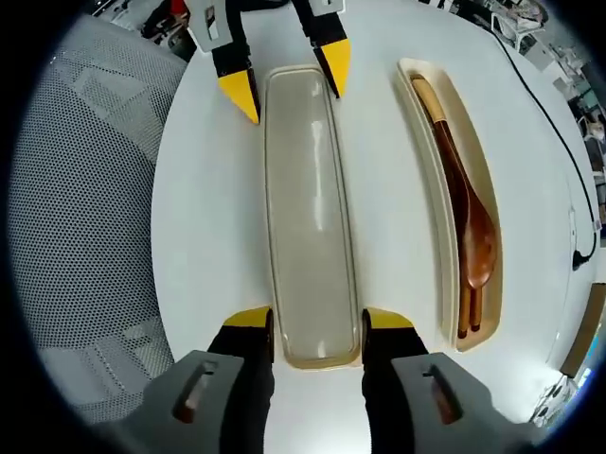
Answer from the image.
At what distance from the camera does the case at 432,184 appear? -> 12.1 centimetres.
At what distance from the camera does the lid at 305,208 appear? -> 12.9 centimetres.
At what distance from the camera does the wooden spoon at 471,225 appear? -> 10.3 centimetres.
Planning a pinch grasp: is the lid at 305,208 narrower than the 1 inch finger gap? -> Nope.
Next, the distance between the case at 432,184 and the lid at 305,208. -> 9.1 centimetres.
